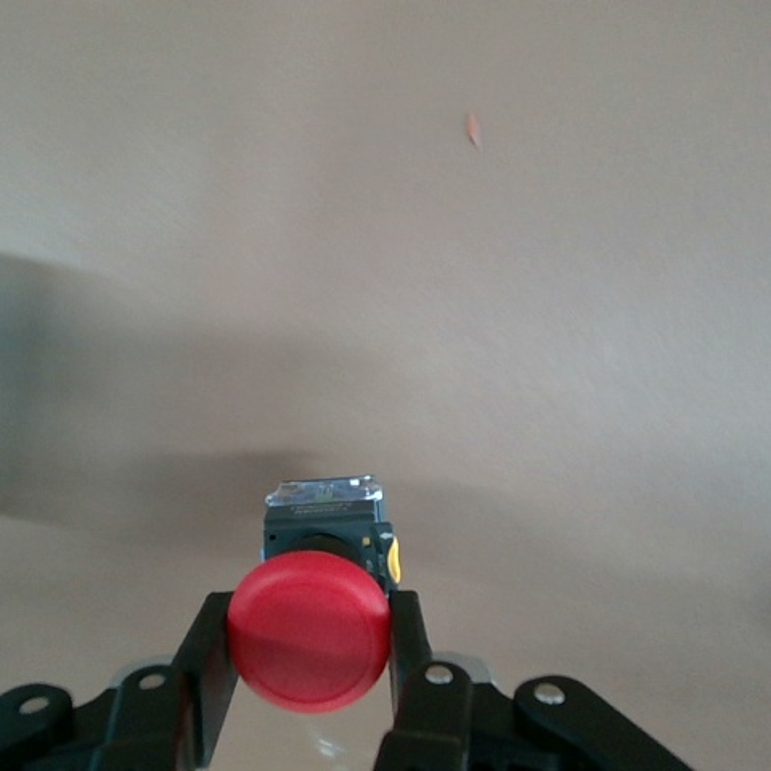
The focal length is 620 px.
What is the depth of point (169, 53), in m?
0.251
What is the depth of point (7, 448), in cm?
26.4
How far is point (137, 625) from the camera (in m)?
0.271
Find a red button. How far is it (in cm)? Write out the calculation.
Pixel: (309, 617)
Opposite edges: (228, 632), (389, 632)
Size in the image = 389 - 228 = 161 px
Physical size ≈ 3.6 cm
Depth = focal length · physical size / size in the image = 620 · 3.6 / 161 = 13.9 cm
